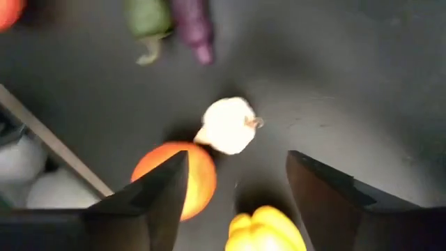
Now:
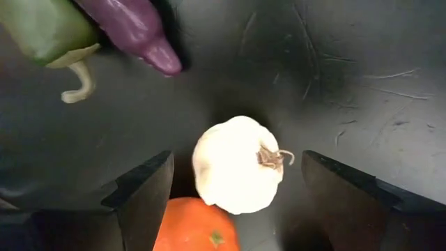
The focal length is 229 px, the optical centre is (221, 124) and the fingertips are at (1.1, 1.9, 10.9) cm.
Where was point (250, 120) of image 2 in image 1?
[243, 100]
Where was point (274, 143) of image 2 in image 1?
[253, 114]
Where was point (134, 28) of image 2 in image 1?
[195, 32]
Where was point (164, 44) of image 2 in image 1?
[207, 46]
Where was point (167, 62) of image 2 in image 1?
[206, 56]
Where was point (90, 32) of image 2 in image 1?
[170, 25]
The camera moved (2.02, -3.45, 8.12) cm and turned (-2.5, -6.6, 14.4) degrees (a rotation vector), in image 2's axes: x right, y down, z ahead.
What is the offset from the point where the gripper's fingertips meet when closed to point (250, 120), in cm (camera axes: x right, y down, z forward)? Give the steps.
Same point in image 1: (243, 100)
Lens distortion: small
Corrected for the turn = (243, 100) rotated by (2.5, 6.6, -14.4) degrees = (262, 81)
Shift in y = 81 − 120 = -39 px
Pixels from centre = 81 − 124 = -43 px
Depth = (focal length × move down − pixels from centre × move ahead) ÷ shift = (229 × (-3.45) − (-43) × 8.12) ÷ (-39) = (-790.05 − (-349.16)) ÷ (-39) = -440.89 ÷ (-39) = 11.3 cm
Right of the camera = (x − centre x) × depth ÷ focal length = (250 − 221) × 11.3 ÷ 229 = 1.4 cm
Down from the camera = (y − centre y) × depth ÷ focal length = (120 − 124) × 11.3 ÷ 229 = -0.2 cm
From the fingertips = (right, down, depth) − fingertips = (1.4, -0.2, 11.3) − (1.1, 1.9, 10.9) = (0.3, -2.1, 0.4) cm
If I closed now, would that point be between the fingertips? maybe
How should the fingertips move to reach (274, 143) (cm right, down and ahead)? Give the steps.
Same point in image 1: (253, 114)
Lens distortion: small
Corrected for the turn = (253, 114) rotated by (2.5, 6.6, -14.4) degrees = (275, 93)
Shift in y = 93 − 143 = -50 px
Pixels from centre = 93 − 124 = -31 px
Depth = (focal length × move down − pixels from centre × move ahead) ÷ shift = (229 × (-3.45) − (-31) × 8.12) ÷ (-50) = (-790.05 − (-251.72)) ÷ (-50) = -538.33 ÷ (-50) = 10.8 cm
Right of the camera = (x − centre x) × depth ÷ focal length = (274 − 221) × 10.8 ÷ 229 = 2.5 cm
Down from the camera = (y − centre y) × depth ÷ focal length = (143 − 124) × 10.8 ÷ 229 = 0.9 cm
From the fingertips = (right, down, depth) − fingertips = (2.5, 0.9, 10.8) − (1.1, 1.9, 10.9) = (1.4, -1.0, -0.1) cm
If I closed now, would that point be between the fingertips? yes
